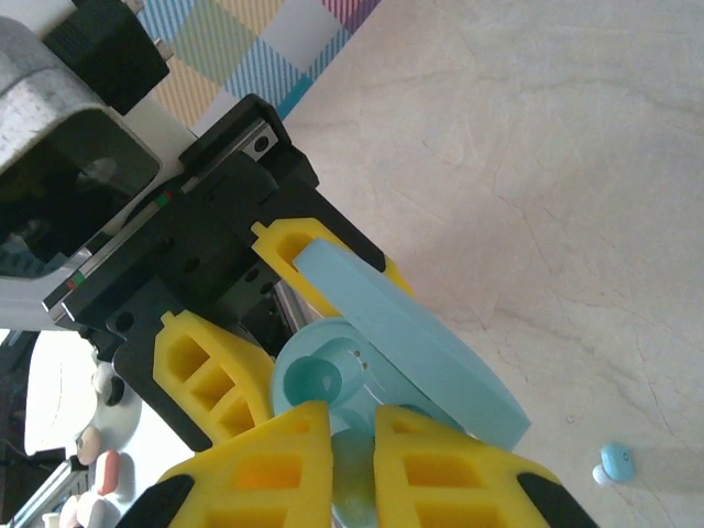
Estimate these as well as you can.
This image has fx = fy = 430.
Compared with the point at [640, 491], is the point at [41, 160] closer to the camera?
yes
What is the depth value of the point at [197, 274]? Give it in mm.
146 mm
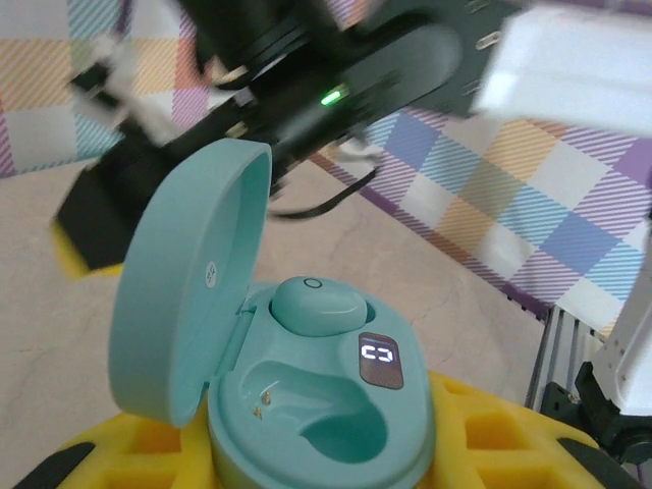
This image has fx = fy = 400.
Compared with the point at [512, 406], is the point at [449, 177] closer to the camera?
no
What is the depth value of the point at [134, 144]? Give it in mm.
208 mm
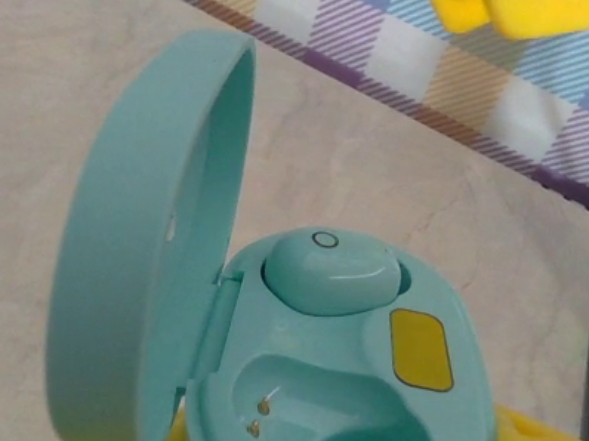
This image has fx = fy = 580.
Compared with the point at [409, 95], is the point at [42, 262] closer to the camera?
yes
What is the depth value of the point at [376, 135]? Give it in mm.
650 mm
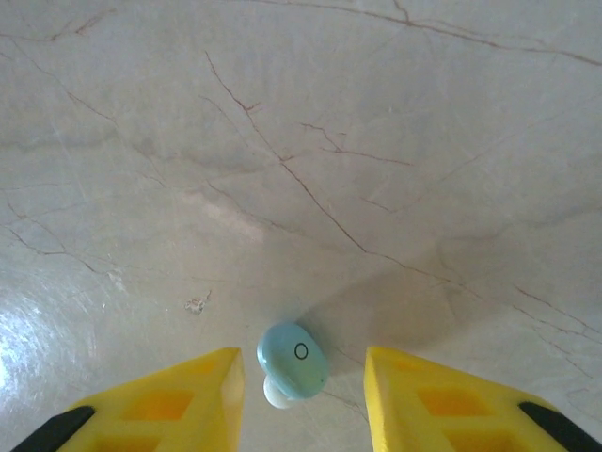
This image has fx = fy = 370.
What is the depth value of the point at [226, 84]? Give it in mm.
88 mm
